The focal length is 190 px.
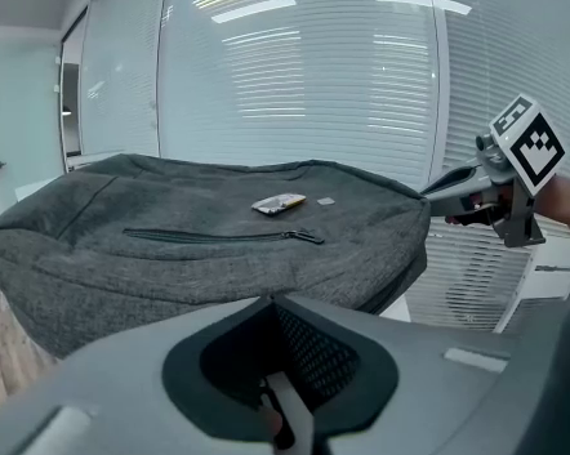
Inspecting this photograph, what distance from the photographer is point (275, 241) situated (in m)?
0.172

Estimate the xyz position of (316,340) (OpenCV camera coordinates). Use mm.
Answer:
(13, 47, 76)

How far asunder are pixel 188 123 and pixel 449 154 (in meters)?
0.966

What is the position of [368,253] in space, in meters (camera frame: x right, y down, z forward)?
(0.063, 0.020, 0.143)

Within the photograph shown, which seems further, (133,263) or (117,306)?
(133,263)

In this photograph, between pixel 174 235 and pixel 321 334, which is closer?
pixel 321 334

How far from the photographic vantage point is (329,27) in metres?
0.417

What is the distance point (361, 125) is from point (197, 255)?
0.597 meters

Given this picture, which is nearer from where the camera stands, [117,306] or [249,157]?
[117,306]

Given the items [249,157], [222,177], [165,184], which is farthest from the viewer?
[249,157]

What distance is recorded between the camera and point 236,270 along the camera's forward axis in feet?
0.399

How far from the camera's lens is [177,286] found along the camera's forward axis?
0.100 metres

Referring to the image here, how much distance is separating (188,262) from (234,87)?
712mm

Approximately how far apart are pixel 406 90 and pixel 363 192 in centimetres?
45.9

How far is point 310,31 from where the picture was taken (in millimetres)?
438

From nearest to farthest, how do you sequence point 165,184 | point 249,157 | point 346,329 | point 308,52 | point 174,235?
point 346,329, point 174,235, point 165,184, point 308,52, point 249,157

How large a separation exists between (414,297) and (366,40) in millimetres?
923

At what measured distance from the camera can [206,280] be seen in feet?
0.364

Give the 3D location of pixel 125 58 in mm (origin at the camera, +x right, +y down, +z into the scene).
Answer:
(-890, -925, 636)

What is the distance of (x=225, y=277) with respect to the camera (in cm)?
11.4

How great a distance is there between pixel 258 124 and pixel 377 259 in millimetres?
639

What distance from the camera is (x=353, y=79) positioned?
1.557 ft

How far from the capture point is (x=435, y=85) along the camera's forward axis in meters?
0.403
